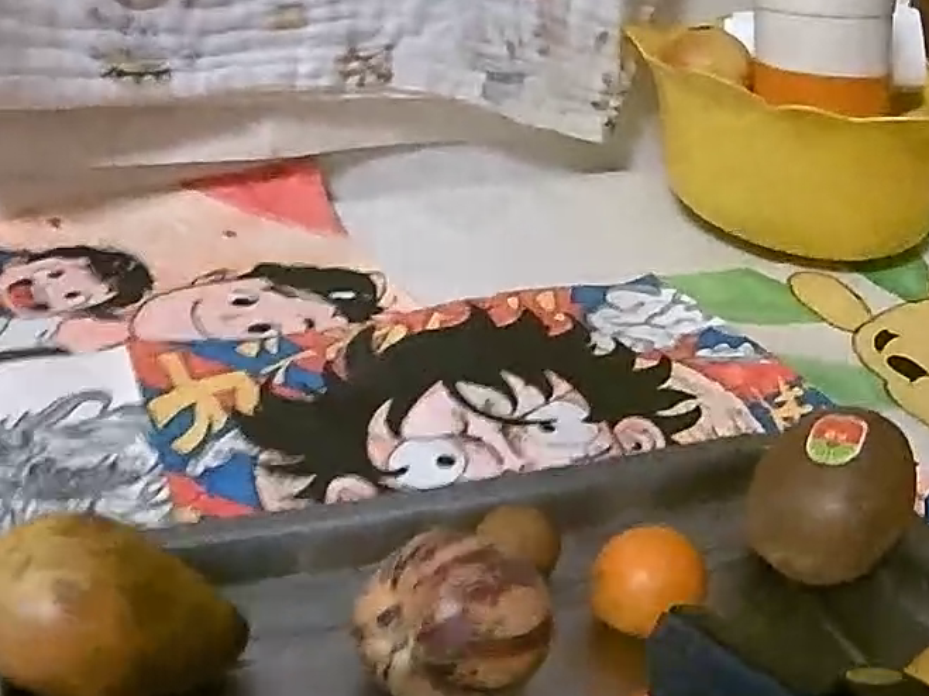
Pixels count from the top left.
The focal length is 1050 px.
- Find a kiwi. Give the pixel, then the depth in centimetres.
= (x=831, y=498), 28.6cm
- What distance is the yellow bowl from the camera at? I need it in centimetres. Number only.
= 47.5
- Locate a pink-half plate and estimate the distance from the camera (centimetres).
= not in frame
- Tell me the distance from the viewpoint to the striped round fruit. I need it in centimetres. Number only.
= 24.5
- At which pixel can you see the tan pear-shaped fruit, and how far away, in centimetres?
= (x=102, y=631), 24.5cm
